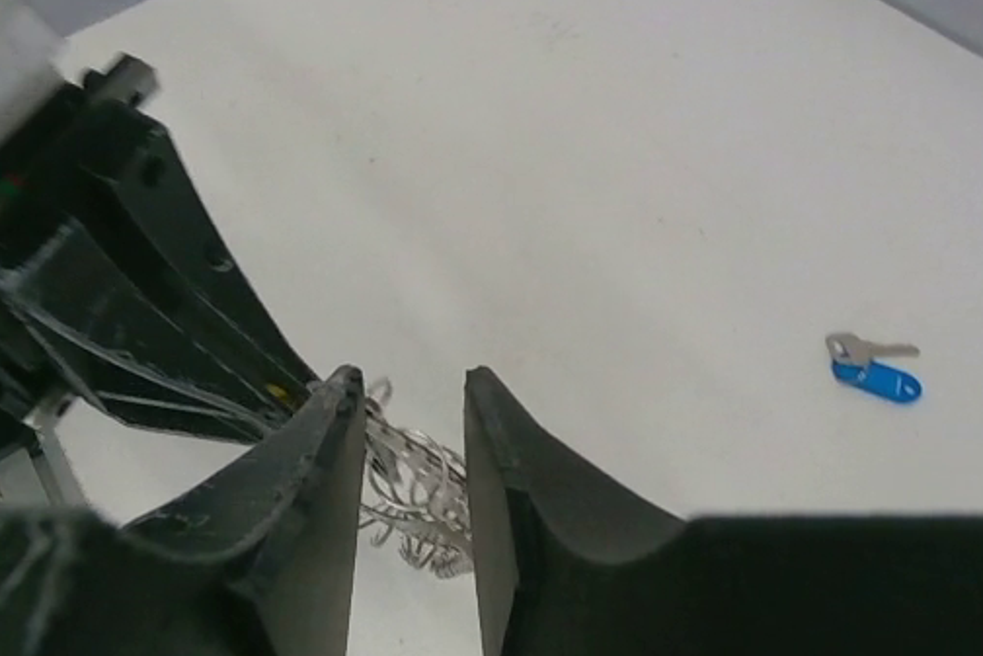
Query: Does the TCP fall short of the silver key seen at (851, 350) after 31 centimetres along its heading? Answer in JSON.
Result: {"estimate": false}
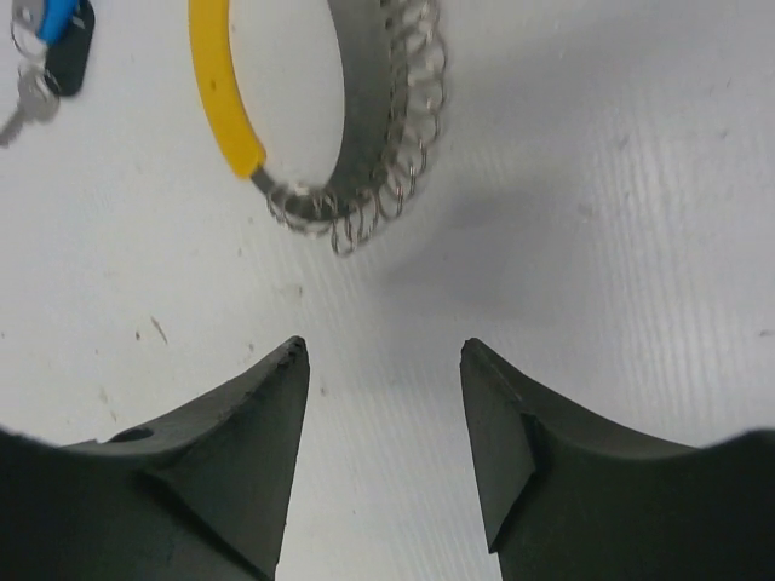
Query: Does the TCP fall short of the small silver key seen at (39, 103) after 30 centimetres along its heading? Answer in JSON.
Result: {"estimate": false}
